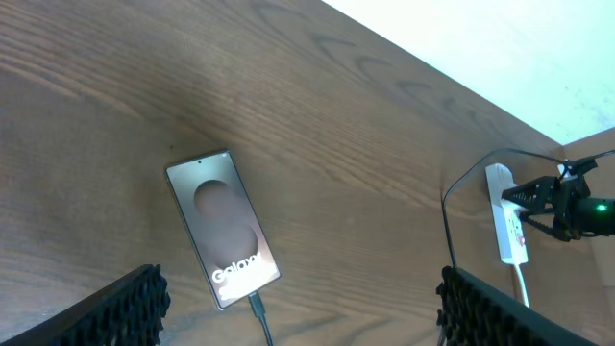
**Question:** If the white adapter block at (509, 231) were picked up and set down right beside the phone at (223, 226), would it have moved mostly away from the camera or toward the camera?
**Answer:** toward the camera

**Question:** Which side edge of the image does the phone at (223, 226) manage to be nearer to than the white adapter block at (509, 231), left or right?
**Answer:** left

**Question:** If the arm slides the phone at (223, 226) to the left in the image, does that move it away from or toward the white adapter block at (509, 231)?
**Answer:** away from

